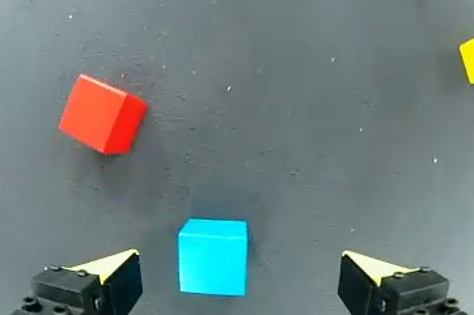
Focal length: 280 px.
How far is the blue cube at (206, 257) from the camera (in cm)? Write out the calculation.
Real span ~ 3.1 cm
Endpoints: (178, 257), (248, 257)
Span in pixels = 248 - 178 = 70 px
Distance from the camera = focal length * real span / span in pixels = 280 * 3.1 / 70 = 12.4 cm
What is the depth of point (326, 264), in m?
0.144
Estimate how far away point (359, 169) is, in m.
0.144
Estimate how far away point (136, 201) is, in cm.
14.4
